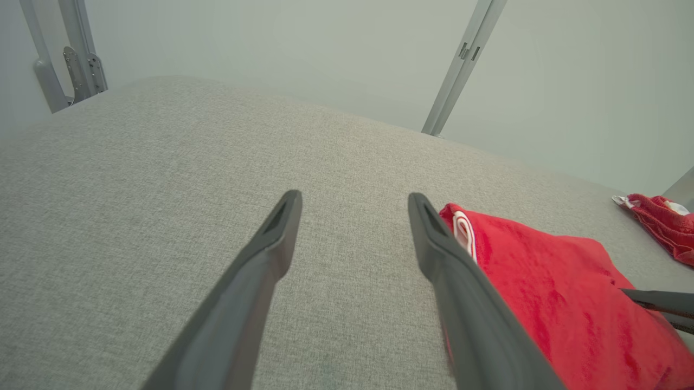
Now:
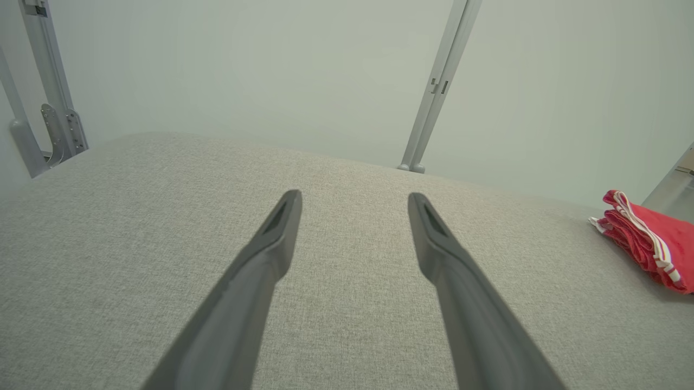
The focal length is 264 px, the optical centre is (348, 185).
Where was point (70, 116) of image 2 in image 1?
[92, 60]
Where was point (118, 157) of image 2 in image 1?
[146, 95]
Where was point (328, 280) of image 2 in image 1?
[357, 222]
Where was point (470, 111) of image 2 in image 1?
[500, 82]
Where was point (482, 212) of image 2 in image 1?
[507, 178]
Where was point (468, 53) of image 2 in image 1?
[505, 18]
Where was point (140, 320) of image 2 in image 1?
[177, 238]
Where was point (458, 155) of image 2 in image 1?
[481, 128]
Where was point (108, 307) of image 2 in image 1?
[146, 225]
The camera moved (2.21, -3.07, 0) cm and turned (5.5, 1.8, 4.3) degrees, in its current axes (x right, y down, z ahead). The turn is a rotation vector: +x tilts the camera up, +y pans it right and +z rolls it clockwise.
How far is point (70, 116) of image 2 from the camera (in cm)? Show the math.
Same point in image 1: (92, 60)
Lens distortion: too large to triangulate
Depth ≈ 67.7 cm
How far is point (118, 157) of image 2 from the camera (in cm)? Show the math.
Same point in image 1: (146, 95)
Lens distortion: too large to triangulate
Depth ≈ 34.6 cm
